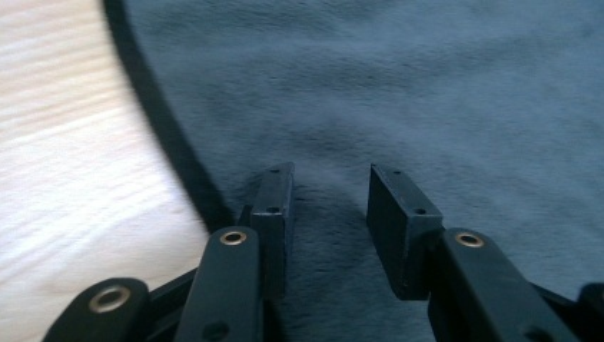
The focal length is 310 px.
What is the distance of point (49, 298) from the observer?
3.58 inches

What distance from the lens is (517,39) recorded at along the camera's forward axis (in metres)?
0.19

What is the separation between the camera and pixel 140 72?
0.422ft

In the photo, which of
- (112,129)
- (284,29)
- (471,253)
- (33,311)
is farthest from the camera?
(284,29)

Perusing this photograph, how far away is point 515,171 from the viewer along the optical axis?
13.9 centimetres

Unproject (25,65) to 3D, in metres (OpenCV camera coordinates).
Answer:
(-0.107, -0.041, 0.120)

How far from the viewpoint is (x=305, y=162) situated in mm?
111

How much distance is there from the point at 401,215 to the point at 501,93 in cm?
13.5

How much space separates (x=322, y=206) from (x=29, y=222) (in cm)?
9.3

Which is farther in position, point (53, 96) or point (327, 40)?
point (327, 40)

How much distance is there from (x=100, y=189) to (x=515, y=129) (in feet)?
0.62

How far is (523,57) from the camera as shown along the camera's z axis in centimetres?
18.3

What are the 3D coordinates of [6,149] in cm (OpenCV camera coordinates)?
(-10.1, -0.7, 10.5)

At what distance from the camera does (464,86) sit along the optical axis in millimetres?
163

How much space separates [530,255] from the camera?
114 millimetres

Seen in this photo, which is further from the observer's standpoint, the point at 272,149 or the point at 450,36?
the point at 450,36

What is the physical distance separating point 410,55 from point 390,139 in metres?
0.06

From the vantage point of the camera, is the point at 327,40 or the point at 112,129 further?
the point at 327,40

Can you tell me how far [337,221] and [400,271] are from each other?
28 mm

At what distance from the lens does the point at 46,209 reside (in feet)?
0.33

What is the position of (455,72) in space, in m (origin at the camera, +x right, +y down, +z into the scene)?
(0.082, -0.052, 0.164)

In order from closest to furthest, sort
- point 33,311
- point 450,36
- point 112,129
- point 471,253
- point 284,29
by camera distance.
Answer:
point 471,253 → point 33,311 → point 112,129 → point 284,29 → point 450,36
